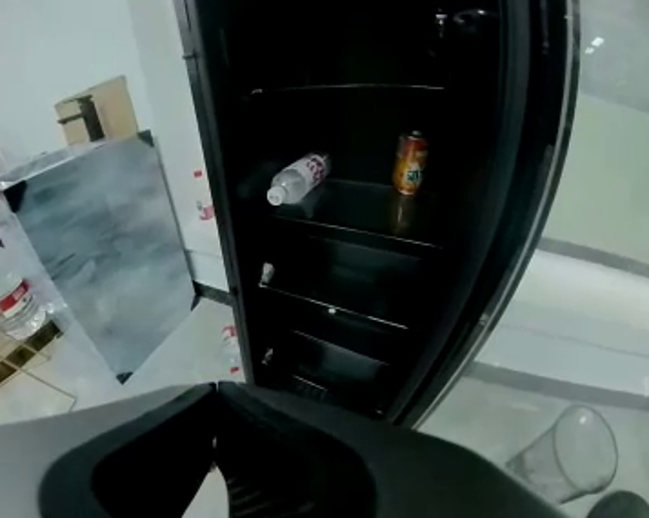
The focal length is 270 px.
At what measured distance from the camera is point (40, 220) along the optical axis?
431 mm

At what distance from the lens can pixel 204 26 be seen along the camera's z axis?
0.813 ft

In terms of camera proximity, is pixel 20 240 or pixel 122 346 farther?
pixel 122 346

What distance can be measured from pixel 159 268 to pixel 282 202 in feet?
2.358

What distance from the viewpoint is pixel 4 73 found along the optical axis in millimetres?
657

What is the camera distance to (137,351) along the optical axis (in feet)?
2.872

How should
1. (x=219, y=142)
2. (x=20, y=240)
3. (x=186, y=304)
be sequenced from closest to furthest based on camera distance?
1. (x=219, y=142)
2. (x=20, y=240)
3. (x=186, y=304)

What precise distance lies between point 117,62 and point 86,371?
1.284 metres

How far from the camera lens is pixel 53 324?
0.896 m

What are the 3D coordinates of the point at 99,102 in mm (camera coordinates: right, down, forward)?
(-781, -595, 679)

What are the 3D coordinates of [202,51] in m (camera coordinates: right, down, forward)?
(-0.131, -0.260, 0.264)

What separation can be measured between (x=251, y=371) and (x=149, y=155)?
0.764 m

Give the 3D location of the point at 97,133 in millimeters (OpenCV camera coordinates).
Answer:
(-818, -487, 725)

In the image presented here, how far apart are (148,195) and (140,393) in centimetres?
77.1

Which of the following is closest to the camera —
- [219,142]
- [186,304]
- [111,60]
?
[219,142]

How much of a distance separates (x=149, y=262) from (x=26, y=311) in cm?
74.4

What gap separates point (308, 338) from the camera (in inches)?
31.84

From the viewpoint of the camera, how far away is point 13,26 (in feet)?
1.605

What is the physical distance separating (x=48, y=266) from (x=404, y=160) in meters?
0.898

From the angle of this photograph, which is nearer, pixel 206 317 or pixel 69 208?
pixel 69 208

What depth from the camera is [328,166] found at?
590 millimetres

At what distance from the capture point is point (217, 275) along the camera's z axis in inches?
45.16

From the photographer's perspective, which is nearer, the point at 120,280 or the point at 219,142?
the point at 219,142
